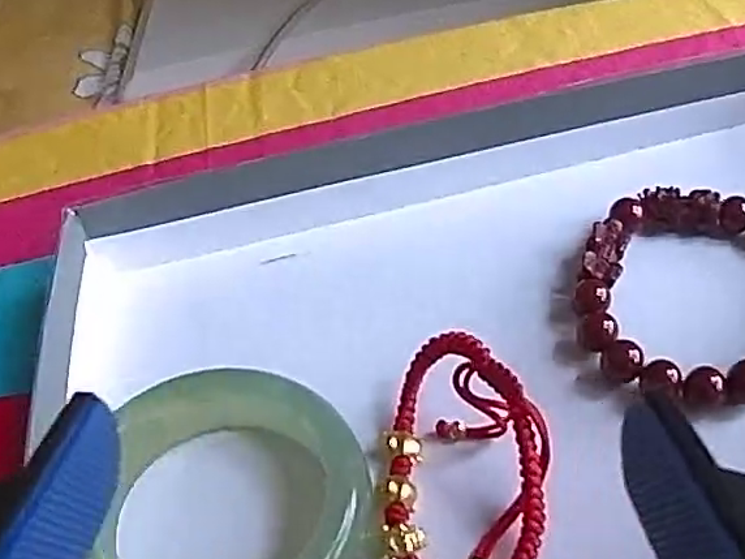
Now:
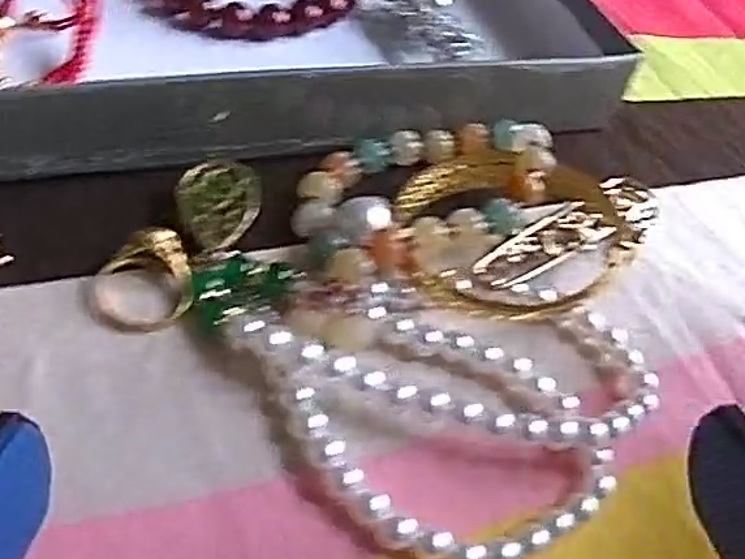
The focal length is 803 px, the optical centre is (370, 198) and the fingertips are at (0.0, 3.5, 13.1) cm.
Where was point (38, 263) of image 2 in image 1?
out of view
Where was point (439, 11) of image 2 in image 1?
out of view
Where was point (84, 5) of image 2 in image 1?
[523, 438]
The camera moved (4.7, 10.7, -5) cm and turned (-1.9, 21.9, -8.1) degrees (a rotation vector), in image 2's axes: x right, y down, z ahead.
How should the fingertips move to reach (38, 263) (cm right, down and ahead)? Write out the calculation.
Match in image 1: out of view, so can't triangulate
Depth by eye ~ 17.8 cm
Right of the camera ~ -7.8 cm
Down from the camera ~ 1.5 cm
From the fingertips = (right, down, depth) - fingertips = (-7.8, 1.5, 17.8) - (0.0, 3.5, 13.1) = (-7.8, -2.0, 4.7) cm
Is that point where the fingertips would close? no
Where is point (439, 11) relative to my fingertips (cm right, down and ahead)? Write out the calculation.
Match in image 1: out of view, so can't triangulate
Depth by eye ~ 27.2 cm
Right of the camera ~ 2.4 cm
Down from the camera ~ -6.5 cm
From the fingertips = (right, down, depth) - fingertips = (2.4, -6.5, 27.2) - (0.0, 3.5, 13.1) = (2.4, -10.0, 14.1) cm
Is that point where the fingertips would close? no
